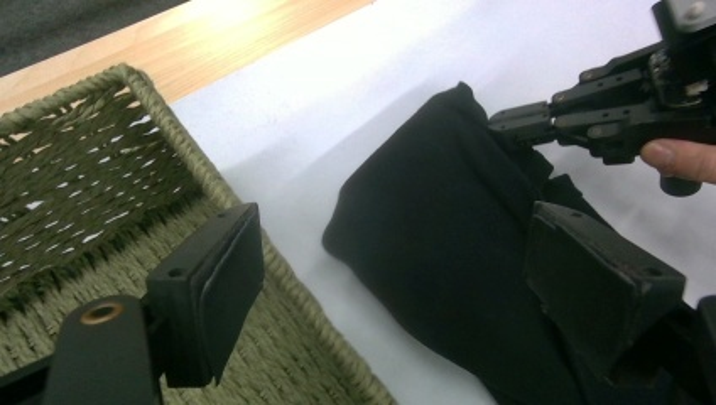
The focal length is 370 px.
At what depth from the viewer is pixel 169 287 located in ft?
0.211

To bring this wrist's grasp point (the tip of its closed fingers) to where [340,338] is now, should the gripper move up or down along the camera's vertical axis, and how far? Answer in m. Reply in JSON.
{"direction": "down", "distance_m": 0.037}

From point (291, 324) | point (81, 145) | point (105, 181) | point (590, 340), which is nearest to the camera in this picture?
point (590, 340)

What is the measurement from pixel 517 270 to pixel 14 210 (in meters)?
0.288

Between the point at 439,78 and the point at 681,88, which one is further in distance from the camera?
the point at 439,78

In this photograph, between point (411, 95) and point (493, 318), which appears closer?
point (493, 318)

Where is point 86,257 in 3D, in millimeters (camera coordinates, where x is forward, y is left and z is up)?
(221, 165, -33)

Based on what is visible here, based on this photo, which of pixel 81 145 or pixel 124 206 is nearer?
pixel 81 145

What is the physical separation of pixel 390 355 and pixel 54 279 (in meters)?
0.208

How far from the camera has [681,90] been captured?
18.9 centimetres

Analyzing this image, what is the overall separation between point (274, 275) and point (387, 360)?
0.140 meters

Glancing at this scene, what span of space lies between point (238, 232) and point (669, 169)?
0.778ft

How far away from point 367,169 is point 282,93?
0.302 feet

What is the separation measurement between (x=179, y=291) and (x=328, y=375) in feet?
0.590

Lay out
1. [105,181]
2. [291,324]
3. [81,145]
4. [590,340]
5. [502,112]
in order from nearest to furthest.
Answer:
[590,340]
[81,145]
[105,181]
[291,324]
[502,112]

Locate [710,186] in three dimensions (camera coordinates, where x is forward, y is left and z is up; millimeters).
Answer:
(321, -310, 14)

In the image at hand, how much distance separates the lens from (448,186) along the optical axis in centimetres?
27.0

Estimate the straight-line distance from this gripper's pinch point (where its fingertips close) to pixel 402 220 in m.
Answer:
0.148

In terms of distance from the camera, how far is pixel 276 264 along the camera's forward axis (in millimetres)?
125

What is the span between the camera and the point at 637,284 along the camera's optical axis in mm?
63

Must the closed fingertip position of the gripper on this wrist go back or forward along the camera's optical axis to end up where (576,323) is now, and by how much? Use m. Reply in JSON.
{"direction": "back", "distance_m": 0.035}

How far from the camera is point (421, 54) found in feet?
1.053

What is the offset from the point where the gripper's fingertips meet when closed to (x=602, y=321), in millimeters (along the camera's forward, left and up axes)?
(-43, -38, -16)

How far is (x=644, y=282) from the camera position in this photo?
62mm

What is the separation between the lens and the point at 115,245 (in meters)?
0.226

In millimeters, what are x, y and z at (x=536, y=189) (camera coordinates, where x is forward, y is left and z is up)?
(276, -135, 10)

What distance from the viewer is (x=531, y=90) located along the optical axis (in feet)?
1.069
